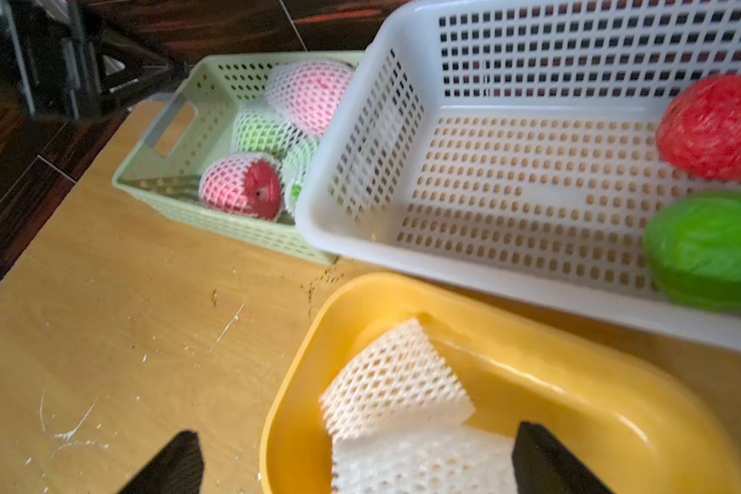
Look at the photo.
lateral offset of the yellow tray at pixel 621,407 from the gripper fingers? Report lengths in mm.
Roughly 172 millimeters right.
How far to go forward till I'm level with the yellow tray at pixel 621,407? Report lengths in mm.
109 millimeters ahead.
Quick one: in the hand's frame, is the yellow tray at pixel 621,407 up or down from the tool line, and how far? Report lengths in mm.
It's 114 millimeters down in the gripper's frame.
